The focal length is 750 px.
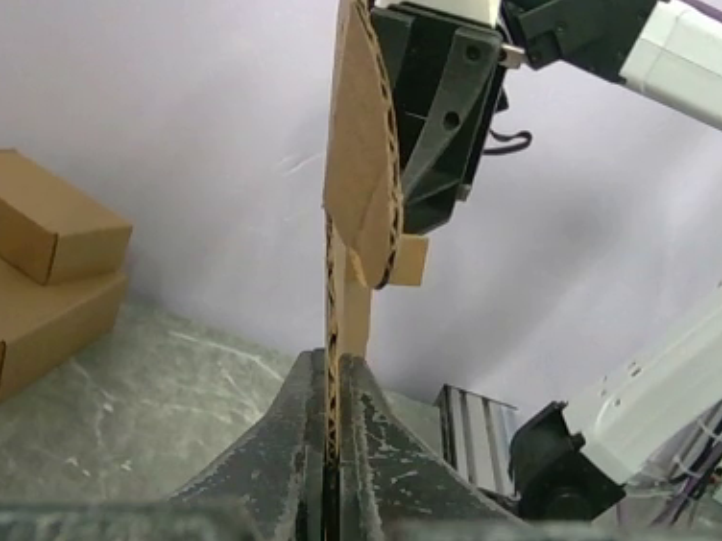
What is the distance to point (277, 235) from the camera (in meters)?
0.834

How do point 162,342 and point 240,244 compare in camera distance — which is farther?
point 240,244

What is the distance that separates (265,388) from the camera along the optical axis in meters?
0.760

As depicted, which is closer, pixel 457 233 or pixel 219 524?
pixel 219 524

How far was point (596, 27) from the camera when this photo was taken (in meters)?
0.423

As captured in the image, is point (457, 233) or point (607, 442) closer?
point (607, 442)

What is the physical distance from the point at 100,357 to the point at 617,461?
46.2cm

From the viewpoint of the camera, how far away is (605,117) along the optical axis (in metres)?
0.787

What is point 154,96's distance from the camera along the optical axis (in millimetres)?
787

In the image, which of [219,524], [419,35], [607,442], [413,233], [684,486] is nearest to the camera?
[219,524]

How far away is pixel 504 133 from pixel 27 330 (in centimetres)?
50.1

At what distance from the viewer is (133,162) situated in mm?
812

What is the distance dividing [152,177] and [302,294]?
21.0cm

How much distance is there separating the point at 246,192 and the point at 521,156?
0.297 m

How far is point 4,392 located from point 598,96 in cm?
62.6

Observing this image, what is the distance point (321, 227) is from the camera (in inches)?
32.66

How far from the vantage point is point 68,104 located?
2.603 ft

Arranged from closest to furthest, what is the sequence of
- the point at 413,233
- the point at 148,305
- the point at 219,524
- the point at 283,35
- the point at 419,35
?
1. the point at 219,524
2. the point at 419,35
3. the point at 413,233
4. the point at 283,35
5. the point at 148,305

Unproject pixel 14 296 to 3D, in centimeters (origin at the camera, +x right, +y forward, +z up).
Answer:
(-29.3, 62.6, -2.2)

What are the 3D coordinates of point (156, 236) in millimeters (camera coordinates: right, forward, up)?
(-230, 840, 38)

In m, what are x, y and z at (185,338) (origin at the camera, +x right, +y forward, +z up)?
(-0.185, 0.785, -0.072)

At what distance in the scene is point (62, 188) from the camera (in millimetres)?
734

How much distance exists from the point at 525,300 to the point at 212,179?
1.235ft
